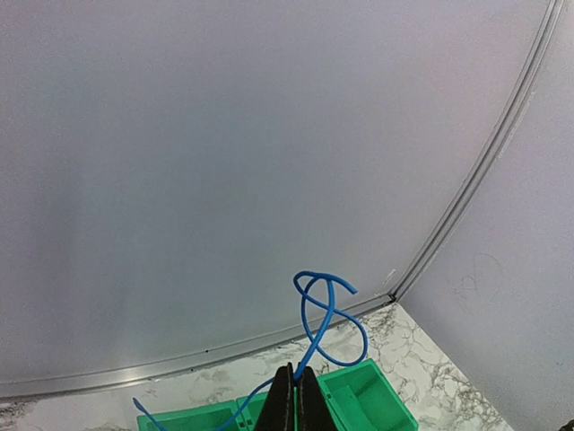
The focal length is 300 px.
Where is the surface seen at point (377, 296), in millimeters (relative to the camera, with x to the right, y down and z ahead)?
(214, 191, 734)

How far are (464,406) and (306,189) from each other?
1.922 feet

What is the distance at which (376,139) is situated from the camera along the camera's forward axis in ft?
1.198

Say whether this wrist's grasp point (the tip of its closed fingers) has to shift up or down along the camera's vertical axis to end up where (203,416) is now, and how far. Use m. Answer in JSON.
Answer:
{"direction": "down", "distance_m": 0.174}

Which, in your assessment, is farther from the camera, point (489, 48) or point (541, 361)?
point (541, 361)

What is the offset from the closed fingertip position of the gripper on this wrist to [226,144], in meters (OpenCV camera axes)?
(-0.059, -0.121, 0.164)

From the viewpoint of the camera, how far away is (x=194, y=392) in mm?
376

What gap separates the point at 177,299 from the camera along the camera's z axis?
341 mm

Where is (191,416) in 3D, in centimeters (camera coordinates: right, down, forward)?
(-11.5, 22.1, 28.3)

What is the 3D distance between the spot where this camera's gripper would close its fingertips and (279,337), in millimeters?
467

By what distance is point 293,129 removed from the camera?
28.7 cm

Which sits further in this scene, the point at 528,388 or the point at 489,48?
the point at 528,388

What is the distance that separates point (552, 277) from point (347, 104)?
0.593 metres

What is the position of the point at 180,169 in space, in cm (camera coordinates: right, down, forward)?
(-9.6, -4.5, 24.6)

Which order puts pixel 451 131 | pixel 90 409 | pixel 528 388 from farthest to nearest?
pixel 528 388 > pixel 451 131 > pixel 90 409

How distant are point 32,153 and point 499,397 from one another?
3.032 feet

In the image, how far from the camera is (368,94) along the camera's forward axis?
31.0cm

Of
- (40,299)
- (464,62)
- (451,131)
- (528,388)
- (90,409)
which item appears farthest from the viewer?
(528,388)

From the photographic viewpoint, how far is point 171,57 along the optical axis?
0.606 ft

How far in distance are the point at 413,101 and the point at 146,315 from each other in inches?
17.08

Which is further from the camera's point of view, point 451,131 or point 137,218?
point 451,131

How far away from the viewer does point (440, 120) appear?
422 millimetres

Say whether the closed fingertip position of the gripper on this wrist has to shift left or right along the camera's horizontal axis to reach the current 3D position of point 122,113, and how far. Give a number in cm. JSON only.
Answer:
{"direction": "left", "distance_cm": 12.6}

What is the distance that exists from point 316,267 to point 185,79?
34.6 cm

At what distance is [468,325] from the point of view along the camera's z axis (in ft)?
2.104

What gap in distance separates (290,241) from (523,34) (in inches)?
24.39

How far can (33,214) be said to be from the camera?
184mm
